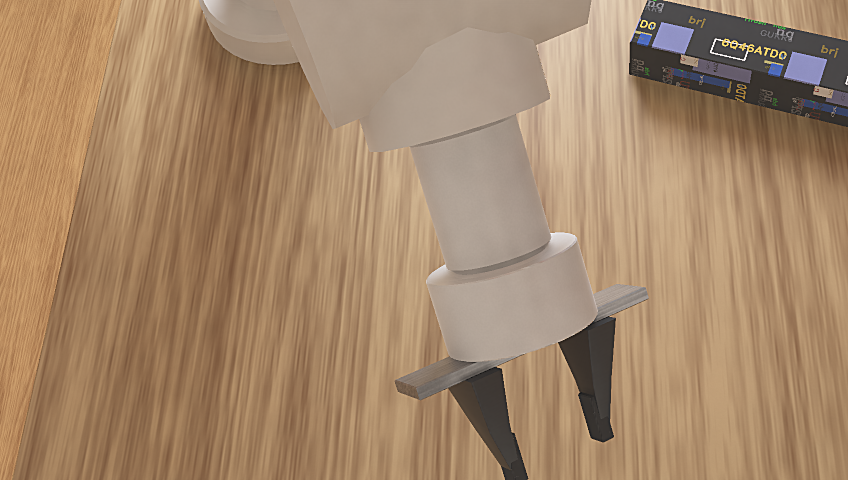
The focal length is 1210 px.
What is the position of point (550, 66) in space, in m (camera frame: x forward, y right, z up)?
(0.923, 0.097, 0.132)

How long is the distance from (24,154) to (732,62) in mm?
1539

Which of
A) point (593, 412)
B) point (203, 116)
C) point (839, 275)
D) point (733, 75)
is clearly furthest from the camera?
point (203, 116)

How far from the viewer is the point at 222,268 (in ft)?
2.854

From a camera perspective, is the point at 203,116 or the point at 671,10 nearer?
the point at 671,10

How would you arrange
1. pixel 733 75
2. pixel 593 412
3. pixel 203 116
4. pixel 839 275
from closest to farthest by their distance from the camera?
1. pixel 593 412
2. pixel 839 275
3. pixel 733 75
4. pixel 203 116

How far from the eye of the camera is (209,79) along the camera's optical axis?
0.961 meters

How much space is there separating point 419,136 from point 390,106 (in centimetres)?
1.7

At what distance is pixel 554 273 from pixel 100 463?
431mm

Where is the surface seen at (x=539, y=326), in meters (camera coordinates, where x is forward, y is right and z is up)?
(0.495, 0.047, -0.035)

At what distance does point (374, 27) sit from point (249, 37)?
0.499 meters

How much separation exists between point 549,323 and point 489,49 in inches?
4.49

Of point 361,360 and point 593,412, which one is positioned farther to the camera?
point 361,360

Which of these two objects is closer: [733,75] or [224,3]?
[733,75]

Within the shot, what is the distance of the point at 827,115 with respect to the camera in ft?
2.816

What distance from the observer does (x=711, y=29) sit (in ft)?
2.861

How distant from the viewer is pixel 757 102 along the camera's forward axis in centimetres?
87.7

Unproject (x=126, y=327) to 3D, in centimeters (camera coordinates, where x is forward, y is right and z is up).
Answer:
(85.5, -21.0, -6.2)

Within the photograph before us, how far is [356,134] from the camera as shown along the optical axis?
915mm

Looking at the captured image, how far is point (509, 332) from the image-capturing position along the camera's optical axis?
1.623 feet

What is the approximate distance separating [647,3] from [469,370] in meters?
0.472

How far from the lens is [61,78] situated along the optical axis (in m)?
2.173

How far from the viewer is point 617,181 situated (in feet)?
2.833
